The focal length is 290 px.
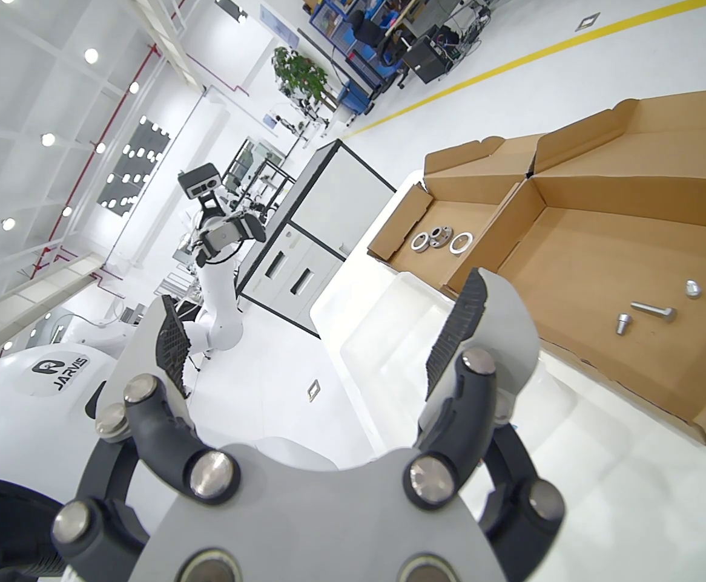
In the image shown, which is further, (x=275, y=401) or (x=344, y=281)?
(x=275, y=401)

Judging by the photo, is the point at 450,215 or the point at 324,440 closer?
the point at 450,215

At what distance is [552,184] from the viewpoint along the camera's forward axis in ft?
1.430

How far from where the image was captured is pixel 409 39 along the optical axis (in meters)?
3.663

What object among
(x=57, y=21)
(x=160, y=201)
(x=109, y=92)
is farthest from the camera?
(x=160, y=201)

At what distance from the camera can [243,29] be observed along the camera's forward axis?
455.9 cm

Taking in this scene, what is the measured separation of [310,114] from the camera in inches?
201.52

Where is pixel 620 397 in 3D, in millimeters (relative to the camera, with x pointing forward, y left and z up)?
(296, -267, -107)

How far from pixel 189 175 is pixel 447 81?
12.259 ft

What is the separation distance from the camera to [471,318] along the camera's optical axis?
0.089 m

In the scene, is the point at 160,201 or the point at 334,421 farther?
the point at 160,201

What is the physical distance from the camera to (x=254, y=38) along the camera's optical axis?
4.654 meters

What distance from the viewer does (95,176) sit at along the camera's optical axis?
4.601 metres

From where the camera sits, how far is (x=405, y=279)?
1.749 ft

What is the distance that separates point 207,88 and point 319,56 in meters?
2.089

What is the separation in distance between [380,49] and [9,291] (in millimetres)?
7086

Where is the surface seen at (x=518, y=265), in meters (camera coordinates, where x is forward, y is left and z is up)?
(0.475, -0.259, 0.039)

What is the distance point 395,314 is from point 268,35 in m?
6.318

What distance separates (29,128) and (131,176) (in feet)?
6.292

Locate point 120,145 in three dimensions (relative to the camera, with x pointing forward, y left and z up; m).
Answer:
(4.604, 4.165, 2.588)

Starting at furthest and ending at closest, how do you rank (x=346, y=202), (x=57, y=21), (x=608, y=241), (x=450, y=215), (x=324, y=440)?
(x=57, y=21) → (x=324, y=440) → (x=346, y=202) → (x=450, y=215) → (x=608, y=241)

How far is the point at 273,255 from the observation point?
1092 millimetres

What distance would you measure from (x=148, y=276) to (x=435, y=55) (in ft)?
20.149
